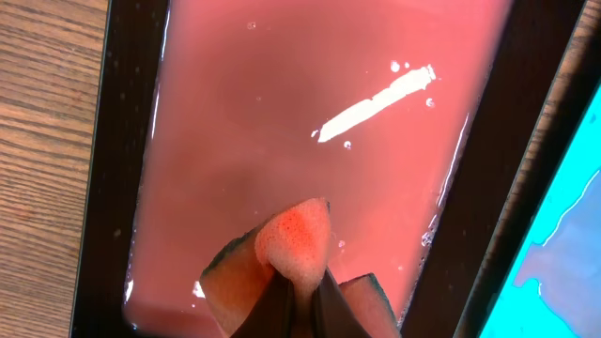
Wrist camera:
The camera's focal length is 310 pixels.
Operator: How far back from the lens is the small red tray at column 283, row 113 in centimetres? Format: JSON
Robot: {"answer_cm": 16.6}
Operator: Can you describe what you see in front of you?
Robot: I see a shiny pinkish-red surface with a black border, like a tray, with a bright reflection on it. At the bottom, near my gripper, there is something reddish-orange with dark edges. A wood-grain surface is on the left and something bright blue with a purplish patch is on the right.
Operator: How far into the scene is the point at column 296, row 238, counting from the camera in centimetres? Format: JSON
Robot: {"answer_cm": 9.9}
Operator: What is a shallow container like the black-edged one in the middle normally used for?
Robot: Holding or carrying things
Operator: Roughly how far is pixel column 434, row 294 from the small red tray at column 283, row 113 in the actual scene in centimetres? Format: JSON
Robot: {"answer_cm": 13.3}
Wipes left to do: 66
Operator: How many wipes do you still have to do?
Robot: I still have 66 wipes to do.
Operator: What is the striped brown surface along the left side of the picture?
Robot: It is a surface with a wood grain, like a tabletop.
